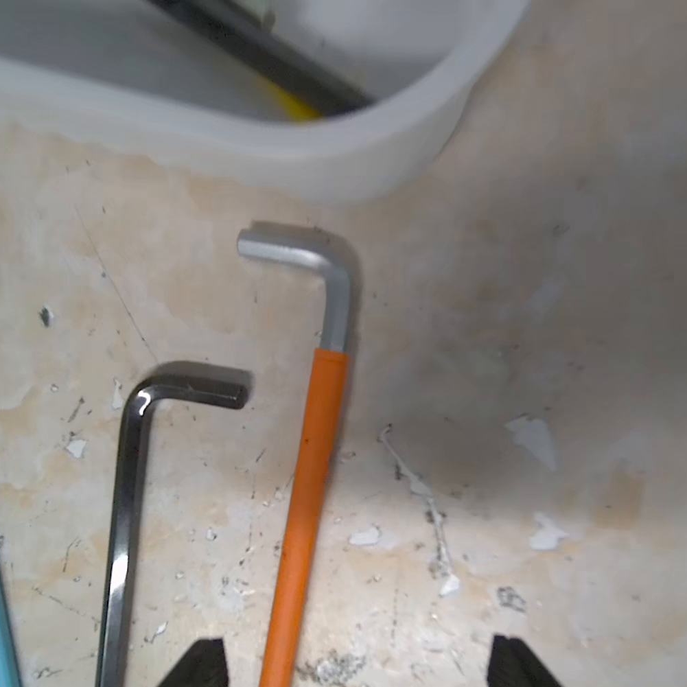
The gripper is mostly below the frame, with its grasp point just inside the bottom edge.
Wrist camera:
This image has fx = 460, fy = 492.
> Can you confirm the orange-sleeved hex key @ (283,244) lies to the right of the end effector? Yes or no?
No.
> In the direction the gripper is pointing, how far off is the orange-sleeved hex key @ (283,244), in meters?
Approximately 0.094 m.
